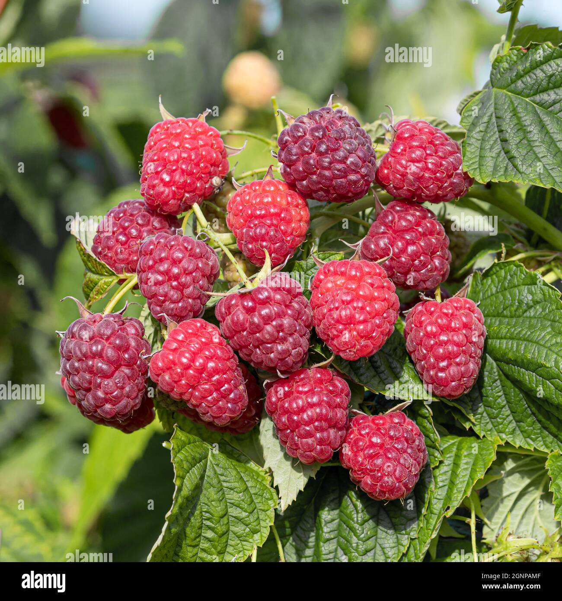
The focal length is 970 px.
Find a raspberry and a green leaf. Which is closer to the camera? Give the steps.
Raspberry: pixel (105, 363), depth ≈ 21.0 cm
Green leaf: pixel (345, 522), depth ≈ 23.1 cm
Depths: 21.0 < 23.1
Answer: raspberry
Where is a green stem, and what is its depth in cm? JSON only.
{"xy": [220, 244], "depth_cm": 21.3}
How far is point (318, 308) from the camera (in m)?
0.210
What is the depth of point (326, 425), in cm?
21.0
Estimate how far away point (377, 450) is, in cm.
21.1
